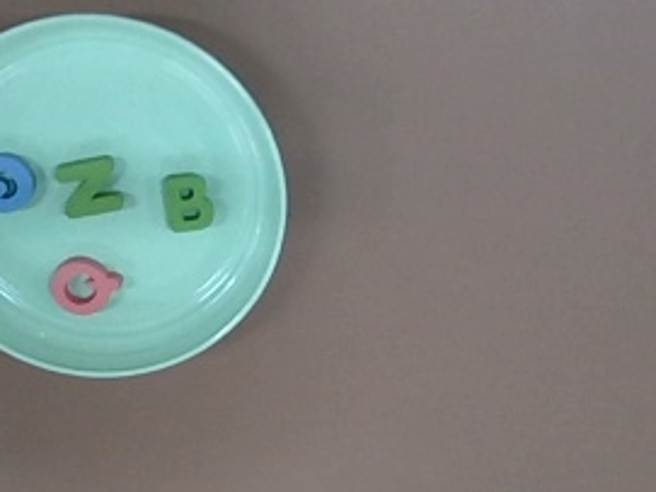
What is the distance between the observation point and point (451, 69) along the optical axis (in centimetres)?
49.0

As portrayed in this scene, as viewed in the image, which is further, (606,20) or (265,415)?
(265,415)

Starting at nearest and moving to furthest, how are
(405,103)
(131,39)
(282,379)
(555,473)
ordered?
(131,39) < (405,103) < (282,379) < (555,473)

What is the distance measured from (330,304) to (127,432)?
0.475 feet

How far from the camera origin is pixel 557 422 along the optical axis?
57.2 cm

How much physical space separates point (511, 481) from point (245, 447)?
0.162 metres

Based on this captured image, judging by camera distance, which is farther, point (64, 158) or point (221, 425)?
point (221, 425)

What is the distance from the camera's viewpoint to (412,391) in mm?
558

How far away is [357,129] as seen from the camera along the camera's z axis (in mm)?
498

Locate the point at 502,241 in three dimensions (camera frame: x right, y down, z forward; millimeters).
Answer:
(95, -3, 528)

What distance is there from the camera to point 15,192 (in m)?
0.487

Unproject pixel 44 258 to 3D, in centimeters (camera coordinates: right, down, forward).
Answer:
(-15.7, 0.7, 50.9)

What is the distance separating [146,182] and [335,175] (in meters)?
0.102

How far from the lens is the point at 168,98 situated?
48.1cm

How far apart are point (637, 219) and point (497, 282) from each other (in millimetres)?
84

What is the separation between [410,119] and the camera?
0.499 m

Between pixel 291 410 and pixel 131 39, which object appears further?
pixel 291 410

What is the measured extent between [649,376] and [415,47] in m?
0.241

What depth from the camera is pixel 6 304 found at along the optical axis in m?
0.509

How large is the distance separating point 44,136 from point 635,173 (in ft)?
1.043

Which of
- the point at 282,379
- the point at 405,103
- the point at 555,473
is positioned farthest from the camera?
the point at 555,473

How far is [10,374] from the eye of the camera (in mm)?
536

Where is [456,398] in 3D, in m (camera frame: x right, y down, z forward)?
(0.074, 0.088, 0.562)
